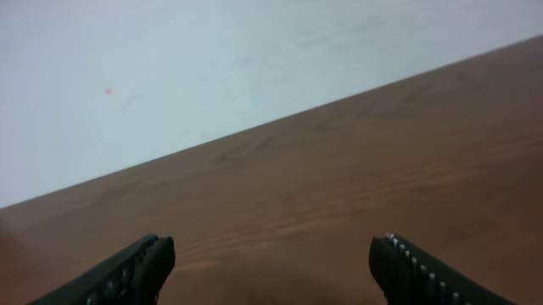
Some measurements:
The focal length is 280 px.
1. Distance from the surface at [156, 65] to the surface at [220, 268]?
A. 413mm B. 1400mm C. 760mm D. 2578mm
A
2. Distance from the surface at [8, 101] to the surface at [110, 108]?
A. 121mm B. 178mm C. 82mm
B
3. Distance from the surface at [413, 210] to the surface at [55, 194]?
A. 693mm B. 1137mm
A
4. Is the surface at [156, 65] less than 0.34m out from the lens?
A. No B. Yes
A
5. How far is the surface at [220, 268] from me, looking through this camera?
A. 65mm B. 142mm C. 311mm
C
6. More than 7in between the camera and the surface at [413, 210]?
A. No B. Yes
B
